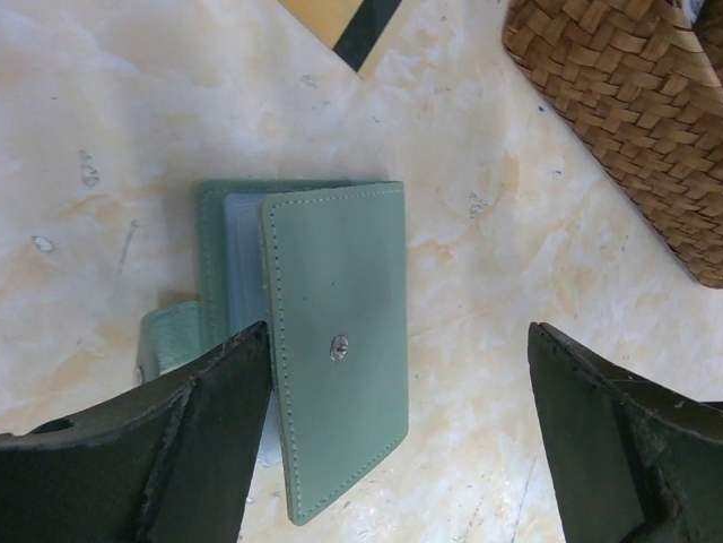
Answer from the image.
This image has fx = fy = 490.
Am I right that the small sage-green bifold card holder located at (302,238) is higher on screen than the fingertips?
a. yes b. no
a.
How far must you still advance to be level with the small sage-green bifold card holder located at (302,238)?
0.018 metres
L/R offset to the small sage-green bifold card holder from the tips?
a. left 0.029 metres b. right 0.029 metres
a.
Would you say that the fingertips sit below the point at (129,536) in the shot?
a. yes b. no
b.
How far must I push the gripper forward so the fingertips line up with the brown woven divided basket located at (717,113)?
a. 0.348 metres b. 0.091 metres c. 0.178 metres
b.
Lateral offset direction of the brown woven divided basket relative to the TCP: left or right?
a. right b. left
a.
